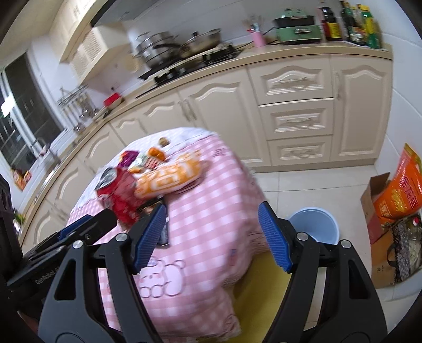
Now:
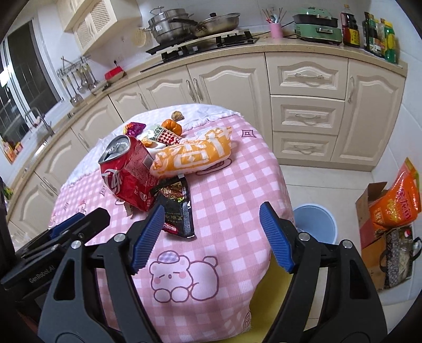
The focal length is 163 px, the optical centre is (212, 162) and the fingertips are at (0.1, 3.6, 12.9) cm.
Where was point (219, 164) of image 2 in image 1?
[192, 183]
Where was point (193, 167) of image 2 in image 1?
[167, 189]
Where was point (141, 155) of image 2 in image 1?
[128, 181]
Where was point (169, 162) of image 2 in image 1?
[148, 186]
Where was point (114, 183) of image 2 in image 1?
[106, 205]
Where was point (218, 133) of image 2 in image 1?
[187, 157]
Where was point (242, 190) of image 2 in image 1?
[209, 204]
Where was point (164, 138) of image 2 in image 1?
[149, 164]
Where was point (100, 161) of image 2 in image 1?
[96, 189]
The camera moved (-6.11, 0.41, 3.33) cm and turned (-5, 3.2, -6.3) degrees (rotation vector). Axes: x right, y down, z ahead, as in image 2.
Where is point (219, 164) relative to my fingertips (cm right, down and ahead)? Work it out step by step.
In image 1: (192, 183)
Lens distortion: small
Corrected for the turn = (192, 183) rotated by (5, -3.2, 6.3) degrees = (181, 166)
Shift in x = 181 - 219 = -38 px
Pixels from centre = 181 - 212 = -31 px
Depth = (focal length * move right - pixels from centre * move ahead) / shift = (163 * (-6.11) - (-31) * 3.33) / (-38) = (-995.93 - (-103.23)) / (-38) = -892.7 / (-38) = 23.5 cm
Right of the camera = (x - centre x) * depth / focal length = (219 - 212) * 23.5 / 163 = 1.0 cm
Down from the camera = (y - centre y) * depth / focal length = (164 - 162) * 23.5 / 163 = 0.3 cm
From the fingertips = (right, down, depth) - fingertips = (1.0, 0.3, 23.5) - (0.1, 3.6, 12.9) = (0.9, -3.3, 10.6) cm
Between the fingers? no
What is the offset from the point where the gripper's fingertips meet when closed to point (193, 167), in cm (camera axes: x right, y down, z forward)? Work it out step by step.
In image 1: (167, 189)
Lens distortion: small
Corrected for the turn = (167, 189) rotated by (5, -3.2, 6.3) degrees = (156, 169)
Shift in x = 156 - 193 = -37 px
Pixels from centre = 156 - 212 = -56 px
Depth = (focal length * move right - pixels from centre * move ahead) / shift = (163 * (-6.11) - (-56) * 3.33) / (-37) = (-995.93 - (-186.48)) / (-37) = -809.45 / (-37) = 21.9 cm
Right of the camera = (x - centre x) * depth / focal length = (193 - 212) * 21.9 / 163 = -2.6 cm
Down from the camera = (y - centre y) * depth / focal length = (167 - 162) * 21.9 / 163 = 0.7 cm
From the fingertips = (right, down, depth) - fingertips = (-2.6, 0.7, 21.9) - (0.1, 3.6, 12.9) = (-2.7, -2.9, 9.0) cm
Between the fingers? no
